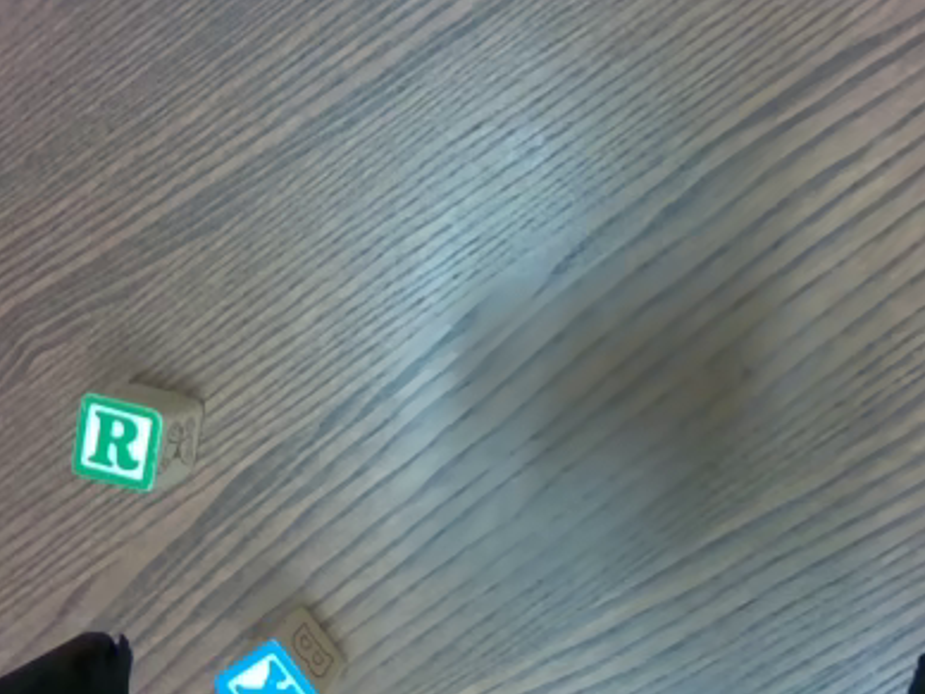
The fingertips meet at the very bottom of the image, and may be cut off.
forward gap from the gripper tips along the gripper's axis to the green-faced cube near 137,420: 166 mm
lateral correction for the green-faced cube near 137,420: Left
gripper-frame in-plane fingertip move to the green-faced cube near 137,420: Left 141 mm, down 48 mm
